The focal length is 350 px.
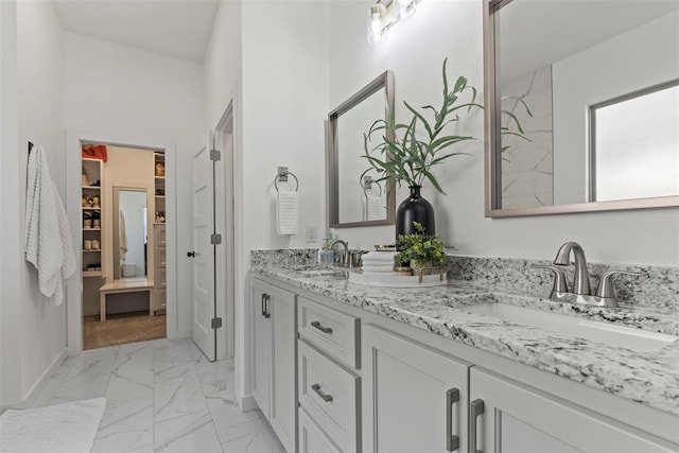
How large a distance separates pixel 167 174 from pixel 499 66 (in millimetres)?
3200

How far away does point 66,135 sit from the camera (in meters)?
3.08

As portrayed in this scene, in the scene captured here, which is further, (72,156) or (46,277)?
(72,156)

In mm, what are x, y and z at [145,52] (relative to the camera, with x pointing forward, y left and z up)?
(3426, 1895, 1703)

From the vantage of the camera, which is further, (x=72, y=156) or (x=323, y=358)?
(x=72, y=156)

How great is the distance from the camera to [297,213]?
2.17 m

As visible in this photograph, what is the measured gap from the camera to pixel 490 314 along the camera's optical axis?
1085 millimetres

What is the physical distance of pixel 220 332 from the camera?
9.48 ft

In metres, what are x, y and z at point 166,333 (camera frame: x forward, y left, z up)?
(3.67, 1.82, -1.12)

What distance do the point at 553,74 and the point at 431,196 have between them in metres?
0.63

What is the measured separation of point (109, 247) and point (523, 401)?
541cm

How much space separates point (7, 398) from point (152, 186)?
352cm

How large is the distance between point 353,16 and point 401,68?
25.8 inches

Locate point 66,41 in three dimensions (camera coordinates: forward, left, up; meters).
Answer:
(3.11, 2.43, 1.64)

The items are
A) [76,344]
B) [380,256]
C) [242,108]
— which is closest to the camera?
[380,256]

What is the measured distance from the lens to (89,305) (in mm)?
4523

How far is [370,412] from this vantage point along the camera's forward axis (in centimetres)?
96

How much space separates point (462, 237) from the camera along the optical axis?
1407mm

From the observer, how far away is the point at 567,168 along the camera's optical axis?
1.06 metres

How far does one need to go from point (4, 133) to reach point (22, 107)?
0.21 m

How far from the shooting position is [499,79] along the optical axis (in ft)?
4.15

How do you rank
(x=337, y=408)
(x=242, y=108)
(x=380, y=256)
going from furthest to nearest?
(x=242, y=108) → (x=380, y=256) → (x=337, y=408)

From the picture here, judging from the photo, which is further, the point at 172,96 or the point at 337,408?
the point at 172,96
